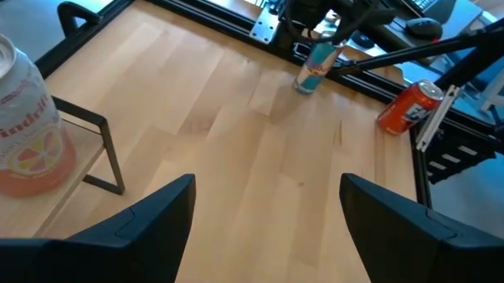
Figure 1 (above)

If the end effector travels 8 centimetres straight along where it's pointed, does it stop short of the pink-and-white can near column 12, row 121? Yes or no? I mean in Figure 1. no
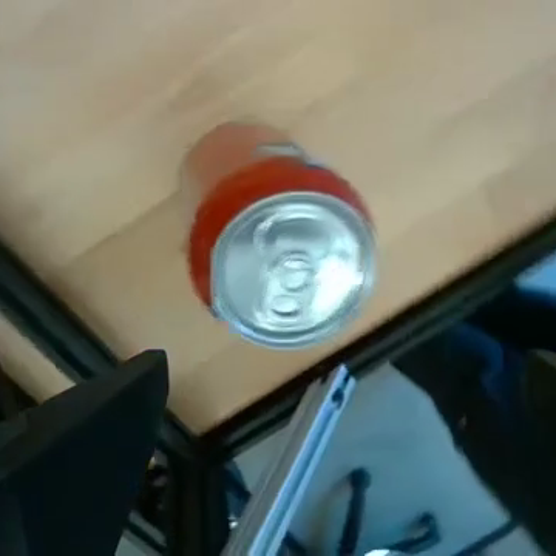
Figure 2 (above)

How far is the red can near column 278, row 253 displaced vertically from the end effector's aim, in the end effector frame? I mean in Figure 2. 1.0 centimetres up
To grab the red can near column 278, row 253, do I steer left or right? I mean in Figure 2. left
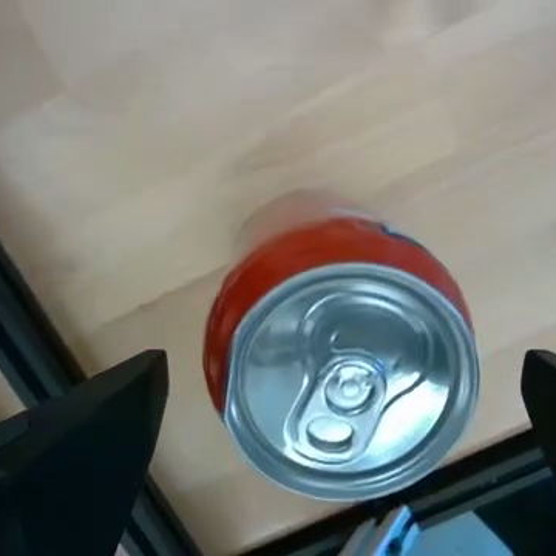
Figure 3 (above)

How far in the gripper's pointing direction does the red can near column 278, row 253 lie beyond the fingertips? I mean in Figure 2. 5.4 centimetres
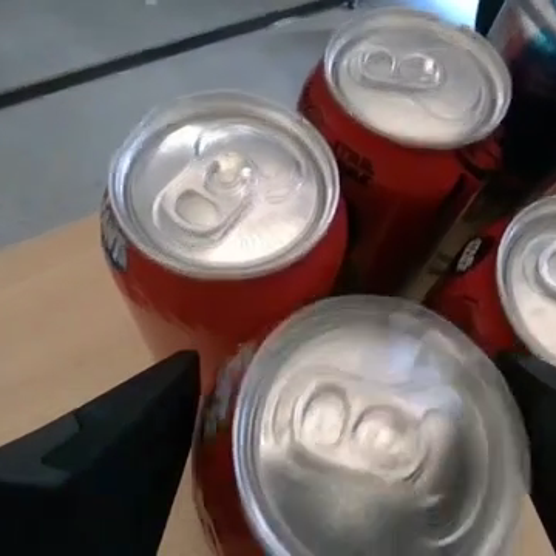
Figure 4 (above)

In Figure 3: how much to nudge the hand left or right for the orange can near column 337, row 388 0.1 centimetres left
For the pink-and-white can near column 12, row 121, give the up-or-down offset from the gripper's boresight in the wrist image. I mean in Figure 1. 1.1 centimetres up
